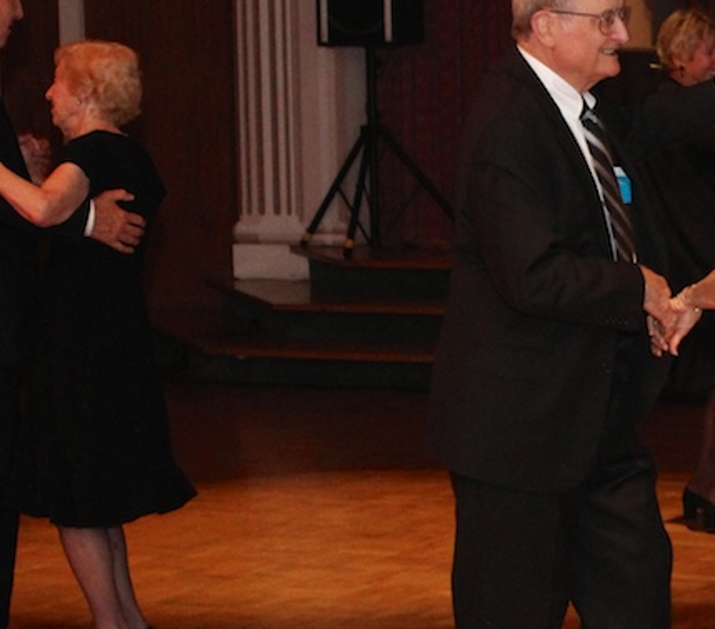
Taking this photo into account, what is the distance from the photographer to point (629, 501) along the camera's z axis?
4097 millimetres

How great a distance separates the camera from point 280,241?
12.0m

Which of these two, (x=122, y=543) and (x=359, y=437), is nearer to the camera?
(x=122, y=543)

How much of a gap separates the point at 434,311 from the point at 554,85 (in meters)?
6.80

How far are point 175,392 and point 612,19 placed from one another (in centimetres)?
686

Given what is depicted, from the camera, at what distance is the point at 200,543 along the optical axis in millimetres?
7245

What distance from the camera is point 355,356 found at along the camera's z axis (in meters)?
10.6

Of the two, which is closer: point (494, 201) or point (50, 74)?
point (494, 201)

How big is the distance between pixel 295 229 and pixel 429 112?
982mm

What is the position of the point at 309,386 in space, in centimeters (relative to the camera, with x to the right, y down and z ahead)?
(-21, 32, 1074)

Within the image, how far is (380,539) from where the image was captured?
7.19 m

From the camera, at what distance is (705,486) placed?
709cm

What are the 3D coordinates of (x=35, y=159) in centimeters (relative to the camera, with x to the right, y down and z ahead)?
(-74, -36, 566)

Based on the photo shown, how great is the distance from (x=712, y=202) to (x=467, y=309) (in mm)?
2758

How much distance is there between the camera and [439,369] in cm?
406

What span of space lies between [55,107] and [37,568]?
202 cm

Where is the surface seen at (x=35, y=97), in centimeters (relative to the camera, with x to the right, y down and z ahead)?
(-164, -111, 1247)

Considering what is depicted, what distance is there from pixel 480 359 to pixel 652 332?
0.28 meters

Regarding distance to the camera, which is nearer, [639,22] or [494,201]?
[494,201]

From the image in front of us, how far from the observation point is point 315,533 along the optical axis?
7.34 m

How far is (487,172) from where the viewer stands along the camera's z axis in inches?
155

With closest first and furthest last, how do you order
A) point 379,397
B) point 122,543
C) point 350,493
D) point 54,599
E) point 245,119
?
point 122,543
point 54,599
point 350,493
point 379,397
point 245,119

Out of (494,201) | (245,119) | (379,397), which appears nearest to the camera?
(494,201)
